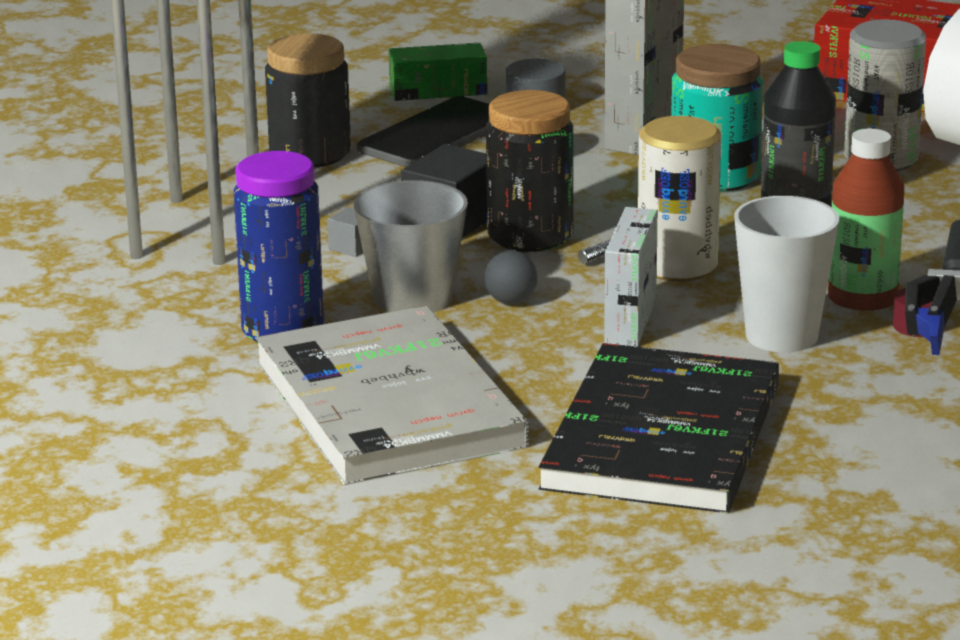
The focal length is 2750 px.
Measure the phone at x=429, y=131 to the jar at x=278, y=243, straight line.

1.5 ft

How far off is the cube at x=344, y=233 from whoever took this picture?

7.5 ft

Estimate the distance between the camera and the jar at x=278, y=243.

6.9 ft

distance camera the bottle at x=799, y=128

7.6 ft

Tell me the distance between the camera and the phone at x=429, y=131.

8.3 ft

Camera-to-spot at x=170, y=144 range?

7.8 ft

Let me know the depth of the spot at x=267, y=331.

7.0 ft

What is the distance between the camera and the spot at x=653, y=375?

6.7 ft

